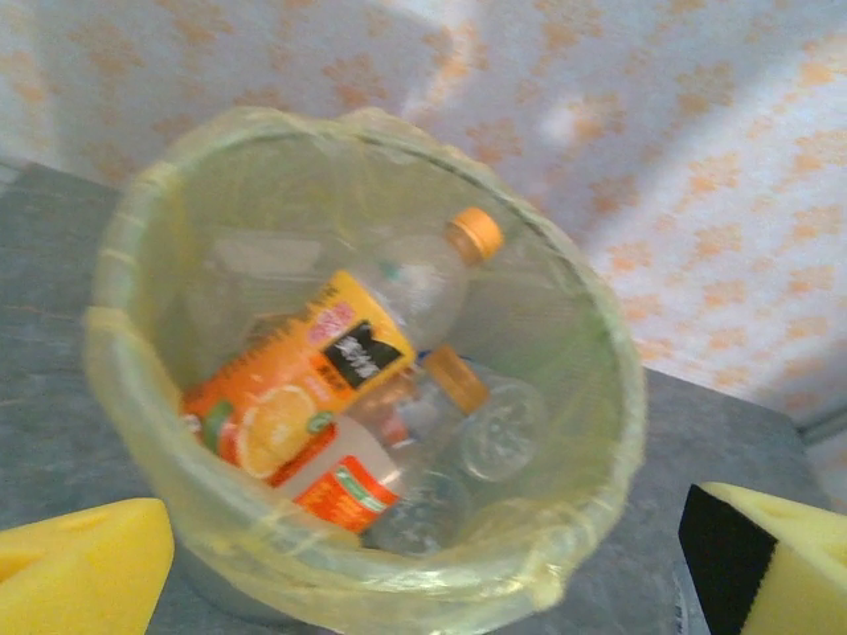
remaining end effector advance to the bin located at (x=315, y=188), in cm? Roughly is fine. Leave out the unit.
26
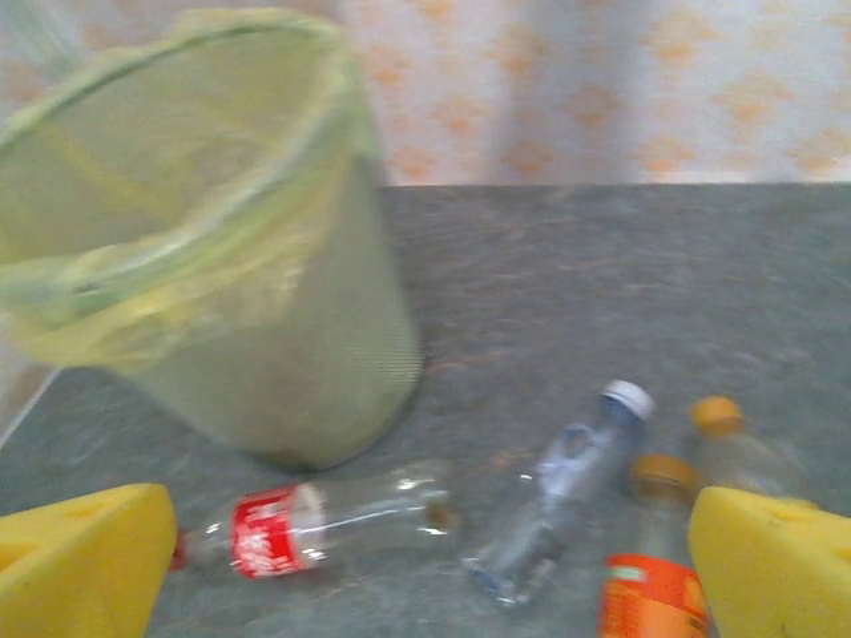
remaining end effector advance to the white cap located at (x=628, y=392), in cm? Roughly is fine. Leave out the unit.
25
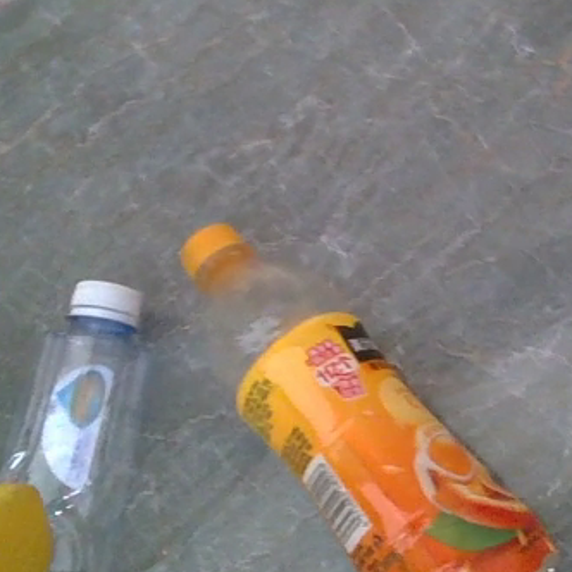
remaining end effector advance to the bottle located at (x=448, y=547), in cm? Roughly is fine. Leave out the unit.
9
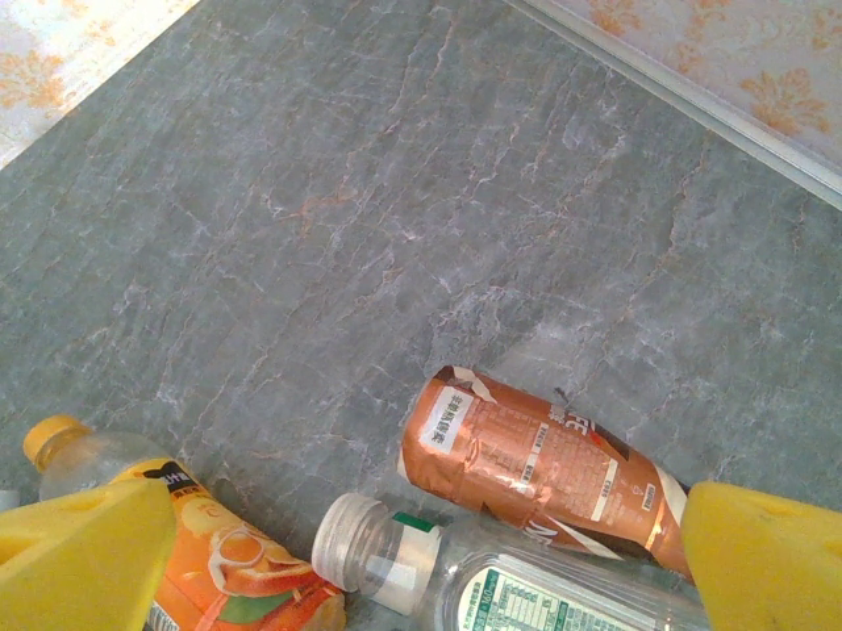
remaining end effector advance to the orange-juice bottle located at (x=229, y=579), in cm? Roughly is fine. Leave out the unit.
8
